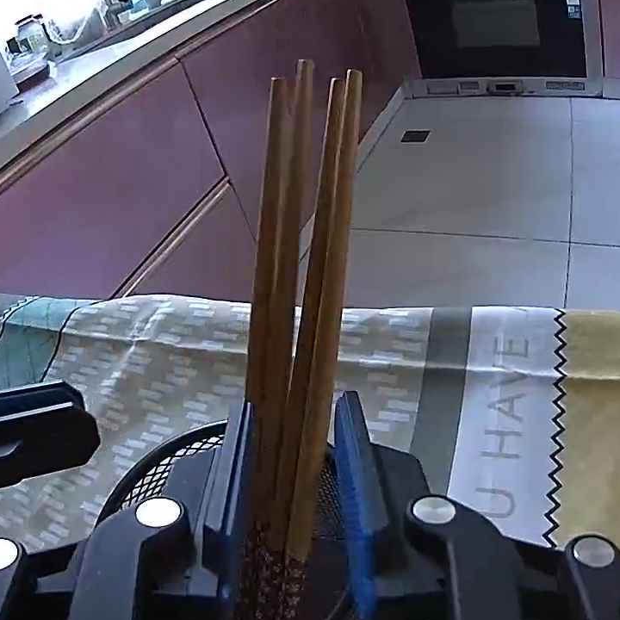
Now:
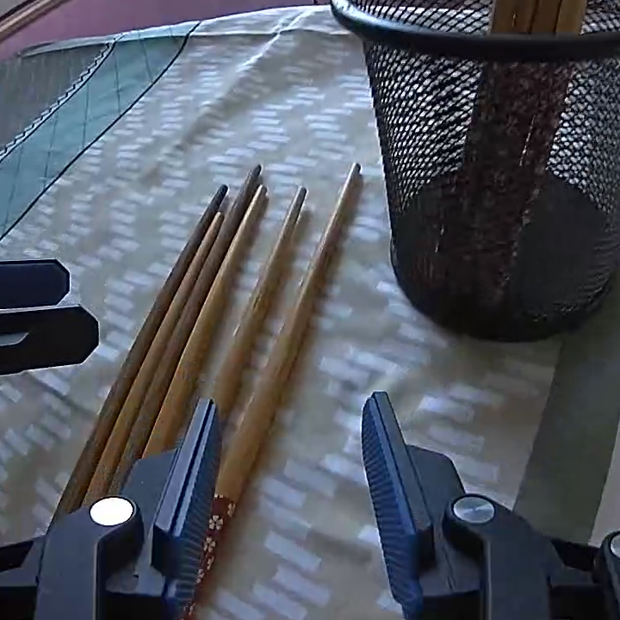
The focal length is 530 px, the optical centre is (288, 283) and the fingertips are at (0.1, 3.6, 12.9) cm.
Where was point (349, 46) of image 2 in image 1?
[194, 360]
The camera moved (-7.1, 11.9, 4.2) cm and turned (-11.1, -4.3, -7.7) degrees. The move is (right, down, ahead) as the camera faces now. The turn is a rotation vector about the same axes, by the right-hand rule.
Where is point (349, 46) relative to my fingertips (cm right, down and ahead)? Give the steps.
Same point in image 1: (194, 360)
Lens distortion: too large to triangulate
Estimated depth ≈ 28.8 cm
Right of the camera ≈ 3.6 cm
Down from the camera ≈ -14.0 cm
Offset = (right, down, depth) - fingertips = (3.6, -14.0, 28.8) - (0.1, 3.6, 12.9) = (3.5, -17.6, 15.9) cm
If I closed now, would that point be between the fingertips? no
